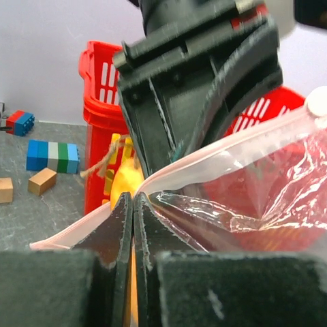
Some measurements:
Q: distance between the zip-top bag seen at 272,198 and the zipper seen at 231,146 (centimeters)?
About 3.7 centimeters.

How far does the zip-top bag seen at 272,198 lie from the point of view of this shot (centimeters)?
Around 15.4 centimeters.

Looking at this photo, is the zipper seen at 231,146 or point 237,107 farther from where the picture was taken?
The farther one is point 237,107.

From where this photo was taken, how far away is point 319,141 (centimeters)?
Roughly 15.9 centimeters.

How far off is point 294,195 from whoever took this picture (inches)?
6.2 inches from the camera.

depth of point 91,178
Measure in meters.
The camera is 0.349 meters from point 91,178.

